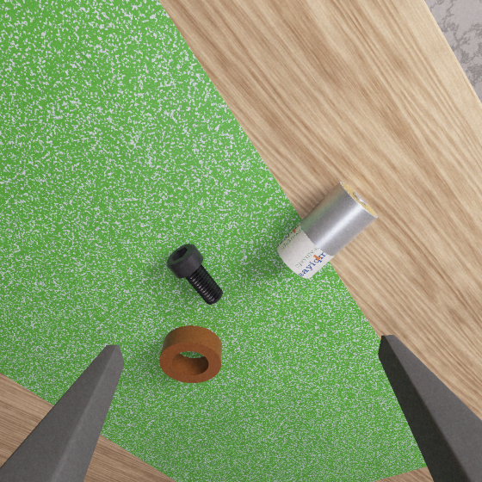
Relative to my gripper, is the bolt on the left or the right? left
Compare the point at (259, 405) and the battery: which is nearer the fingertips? battery
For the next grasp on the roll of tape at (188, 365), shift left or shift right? left
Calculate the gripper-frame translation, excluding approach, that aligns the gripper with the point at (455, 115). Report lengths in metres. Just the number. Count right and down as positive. (0.128, -0.072)
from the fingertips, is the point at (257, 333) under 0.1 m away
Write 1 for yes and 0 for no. 0
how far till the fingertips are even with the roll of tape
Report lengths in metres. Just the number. 0.125
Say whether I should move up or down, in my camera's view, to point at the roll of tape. down
